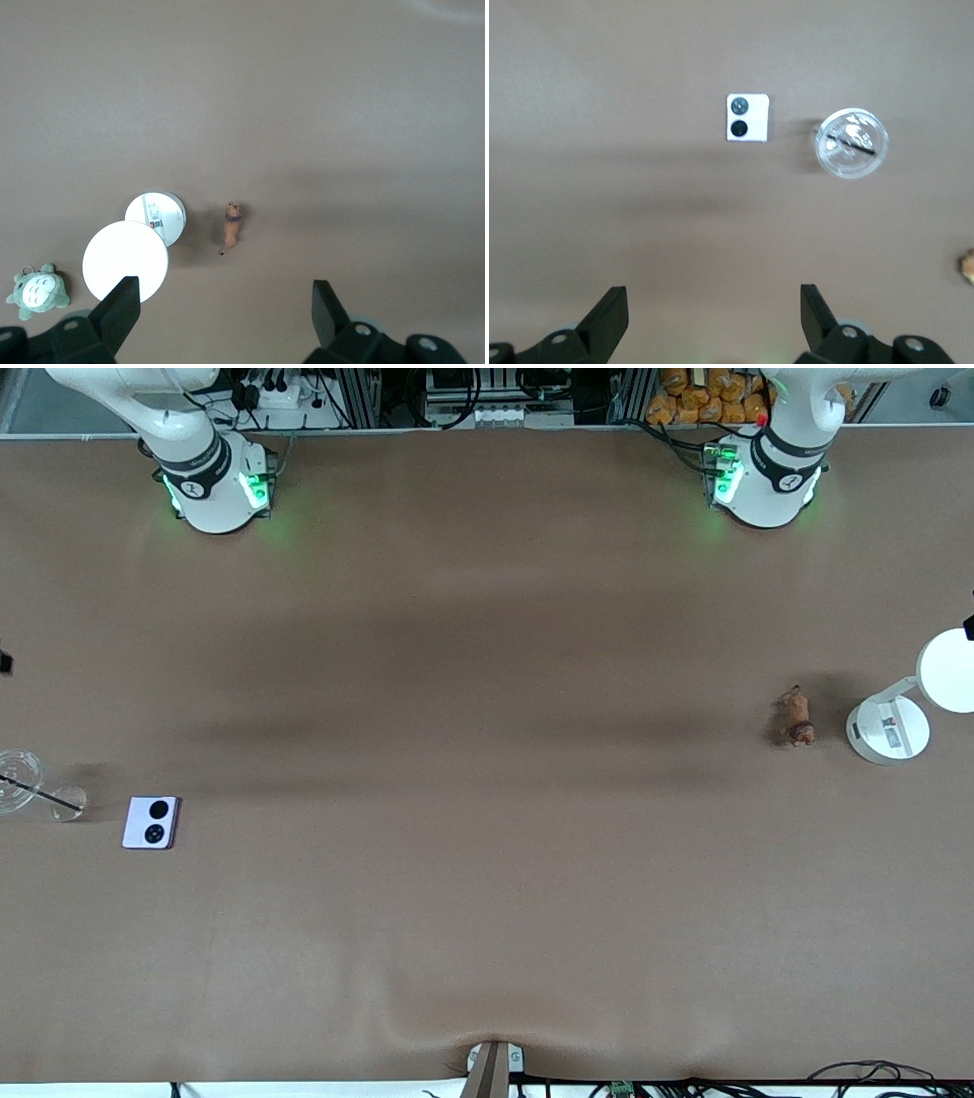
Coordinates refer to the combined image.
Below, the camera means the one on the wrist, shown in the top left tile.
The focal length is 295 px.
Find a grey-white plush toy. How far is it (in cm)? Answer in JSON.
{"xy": [38, 290], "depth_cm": 57.4}
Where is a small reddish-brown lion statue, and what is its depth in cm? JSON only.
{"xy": [230, 225], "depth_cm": 56.9}
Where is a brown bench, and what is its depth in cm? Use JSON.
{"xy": [318, 114], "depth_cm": 61.3}
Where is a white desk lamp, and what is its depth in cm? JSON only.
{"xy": [124, 257], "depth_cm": 40.8}
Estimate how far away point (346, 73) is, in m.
0.605
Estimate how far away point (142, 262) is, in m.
0.410
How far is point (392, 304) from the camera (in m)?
0.679
